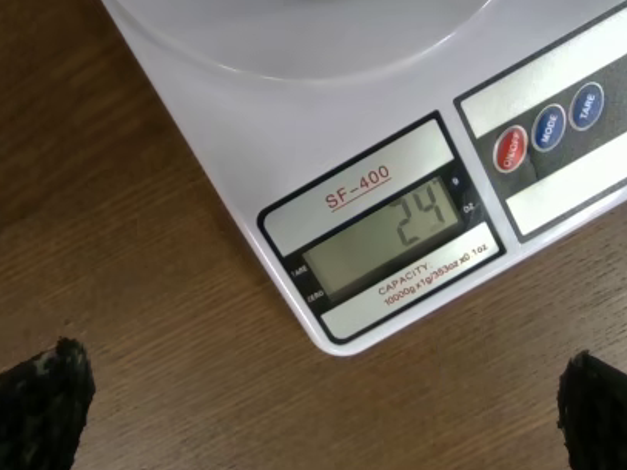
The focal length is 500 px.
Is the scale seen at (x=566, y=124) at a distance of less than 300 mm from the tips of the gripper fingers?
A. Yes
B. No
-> A
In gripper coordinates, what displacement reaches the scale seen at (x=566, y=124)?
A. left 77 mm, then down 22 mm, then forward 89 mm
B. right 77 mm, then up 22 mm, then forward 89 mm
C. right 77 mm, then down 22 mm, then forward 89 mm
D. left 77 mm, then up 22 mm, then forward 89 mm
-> B
